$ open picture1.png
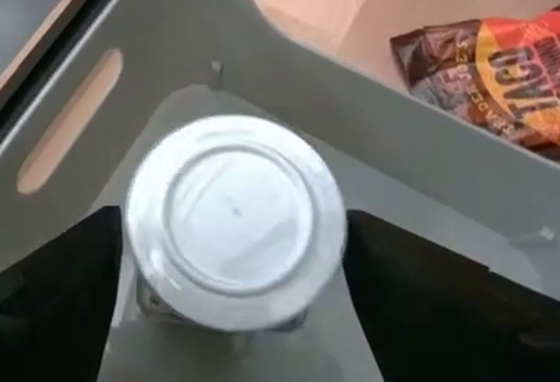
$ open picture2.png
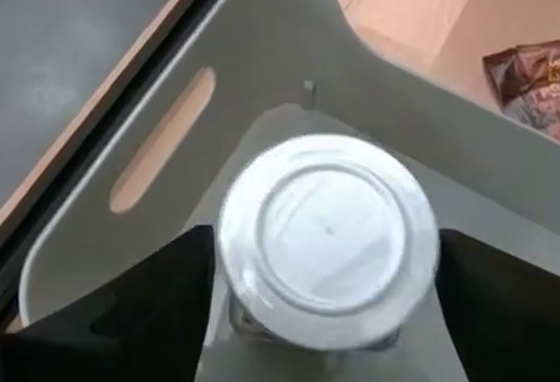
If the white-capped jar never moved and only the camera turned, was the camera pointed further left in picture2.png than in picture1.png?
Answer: yes
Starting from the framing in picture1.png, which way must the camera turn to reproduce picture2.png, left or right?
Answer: left
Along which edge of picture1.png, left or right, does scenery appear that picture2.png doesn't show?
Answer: right
